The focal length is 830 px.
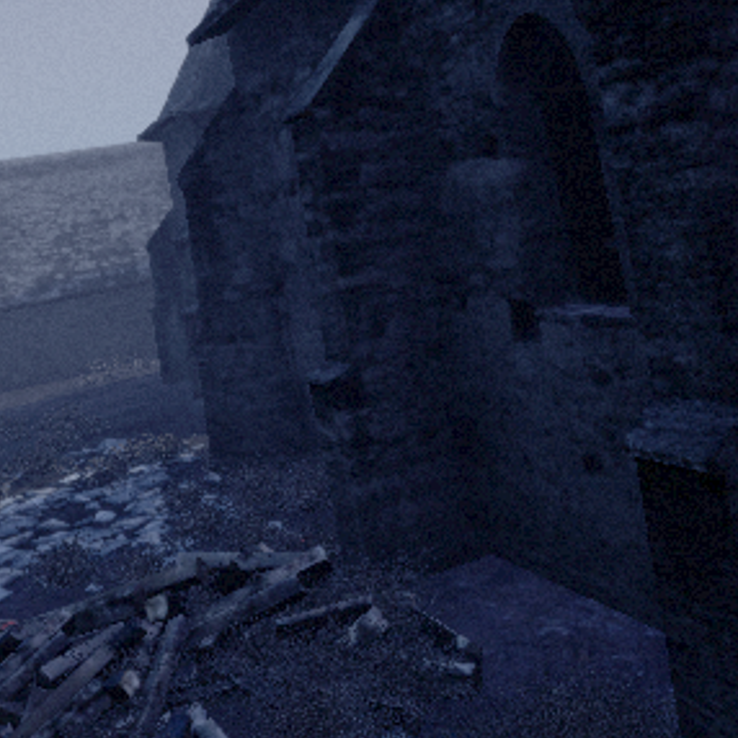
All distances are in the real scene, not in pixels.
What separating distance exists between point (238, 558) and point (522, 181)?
4511 mm

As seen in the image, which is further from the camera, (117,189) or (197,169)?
(117,189)

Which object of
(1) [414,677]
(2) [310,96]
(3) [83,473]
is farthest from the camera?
(3) [83,473]

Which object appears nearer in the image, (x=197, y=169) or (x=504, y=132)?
(x=504, y=132)

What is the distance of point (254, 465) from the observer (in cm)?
1268

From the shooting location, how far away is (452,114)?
836cm

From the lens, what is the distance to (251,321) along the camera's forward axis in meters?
13.3

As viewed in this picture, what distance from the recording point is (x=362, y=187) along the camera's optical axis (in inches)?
343

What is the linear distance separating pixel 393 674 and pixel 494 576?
2.32m

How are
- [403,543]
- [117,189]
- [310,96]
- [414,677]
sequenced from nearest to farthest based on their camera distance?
[414,677]
[310,96]
[403,543]
[117,189]

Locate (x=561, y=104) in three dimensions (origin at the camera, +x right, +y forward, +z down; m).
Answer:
(1.73, 7.64, -2.45)

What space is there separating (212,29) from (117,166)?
2525 centimetres

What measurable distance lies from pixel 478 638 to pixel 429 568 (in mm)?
1386

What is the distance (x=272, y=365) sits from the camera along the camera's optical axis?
1338 centimetres

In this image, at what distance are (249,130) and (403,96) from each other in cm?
442

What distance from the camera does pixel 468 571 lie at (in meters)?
9.44

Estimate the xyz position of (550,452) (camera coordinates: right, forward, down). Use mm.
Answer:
(1637, 8497, 697)

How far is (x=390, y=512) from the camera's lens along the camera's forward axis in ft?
30.0

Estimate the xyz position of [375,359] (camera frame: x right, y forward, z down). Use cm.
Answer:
(2, 891, -15)

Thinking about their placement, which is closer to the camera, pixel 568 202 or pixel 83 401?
pixel 568 202

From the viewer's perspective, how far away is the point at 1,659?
25.8ft

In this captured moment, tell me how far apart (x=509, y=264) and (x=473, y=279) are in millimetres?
615

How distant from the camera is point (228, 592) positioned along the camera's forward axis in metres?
8.74
